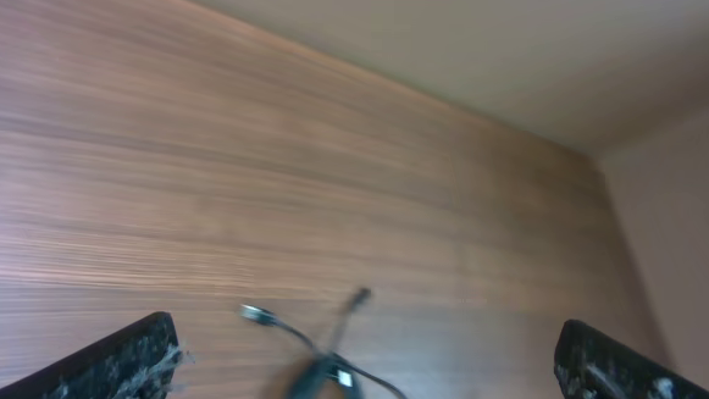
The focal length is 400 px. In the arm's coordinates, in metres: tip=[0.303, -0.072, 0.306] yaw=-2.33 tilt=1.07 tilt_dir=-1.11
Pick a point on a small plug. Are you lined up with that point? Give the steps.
Small plug: at (258, 315)
Where the gripper would land, going straight down: (169, 391)
Gap right in the image ≈ 0.067 m
Gap up in the image ≈ 0.072 m
Image right, in the arm's axes = (cos(yaw), sin(yaw)) = (cos(-2.33), sin(-2.33)) = (-0.688, -0.725)
Image up, in the arm's axes = (-sin(yaw), cos(yaw)) = (0.725, -0.688)
Move = gap right × image right + gap up × image up = 0.067 × (-0.688, -0.725) + 0.072 × (0.725, -0.688) = (0.006, -0.098) m
New position = tip + move = (0.303, -0.072) + (0.006, -0.098) = (0.309, -0.170) m
Distance to move = √(0.006² + (-0.098)²) = 0.098 m
Lined up (within 0.02 m)? 0.098 ≥ 0.02, so no
